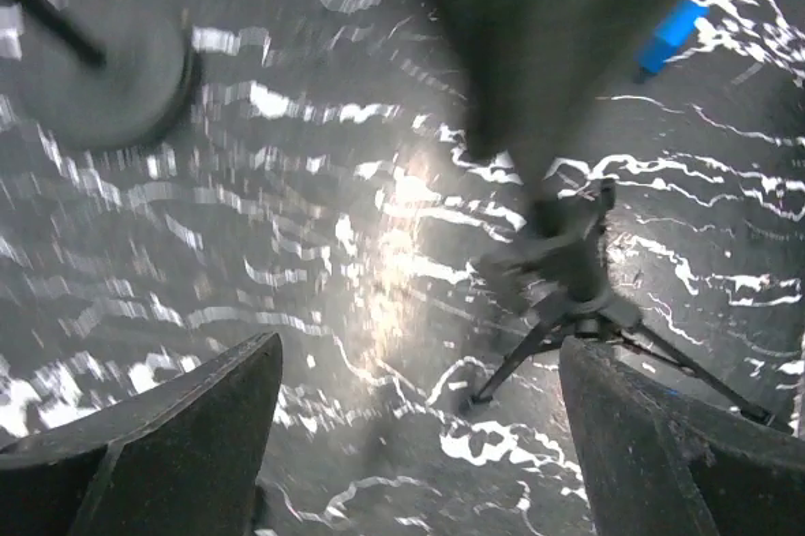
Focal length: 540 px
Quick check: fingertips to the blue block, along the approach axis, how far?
About 23.4cm, forward only.

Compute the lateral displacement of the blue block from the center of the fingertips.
Close to 14.8cm to the right.

